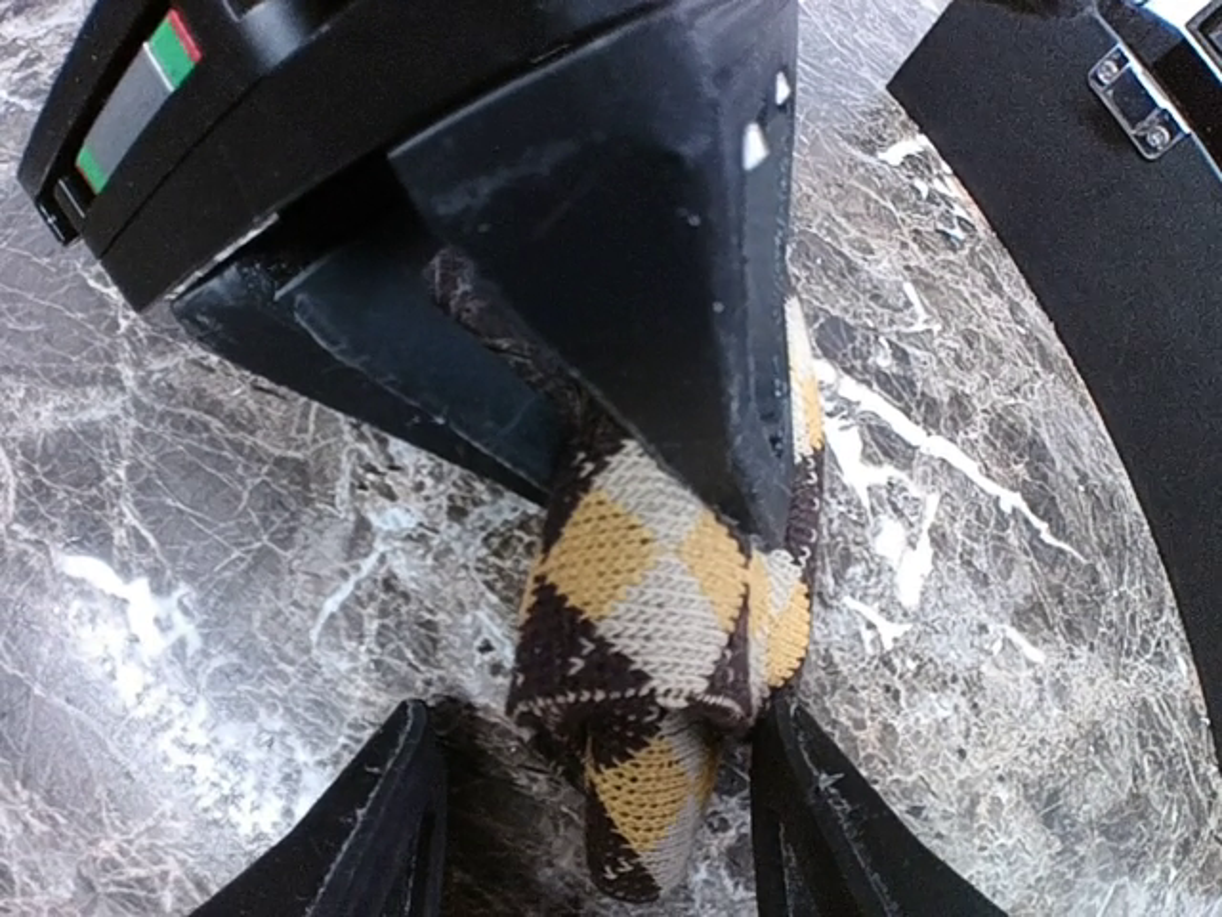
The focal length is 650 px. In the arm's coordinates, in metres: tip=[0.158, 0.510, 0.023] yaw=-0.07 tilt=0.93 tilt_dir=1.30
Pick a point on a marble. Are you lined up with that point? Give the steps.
Marble: pixel (226, 600)
Spot straight below the gripper: (595, 787)
Gap right in the picture ≈ -0.062 m
Gap up in the picture ≈ 0.026 m
Picture right, in the arm's axes = (cos(yaw), sin(yaw)) = (cos(-0.07), sin(-0.07)) = (0.998, -0.070)
Picture up, in the arm's axes = (-sin(yaw), cos(yaw)) = (0.070, 0.998)
Move = gap right · picture right + gap up · picture up = -0.062 · (0.998, -0.070) + 0.026 · (0.070, 0.998) = (-0.060, 0.030) m
New position = tip + move = (0.158, 0.510) + (-0.060, 0.030) = (0.098, 0.540) m
Distance to move = √((-0.060)² + 0.030²) = 0.067 m
Lined up (within 0.02 m)? 0.067 ≥ 0.02, so no
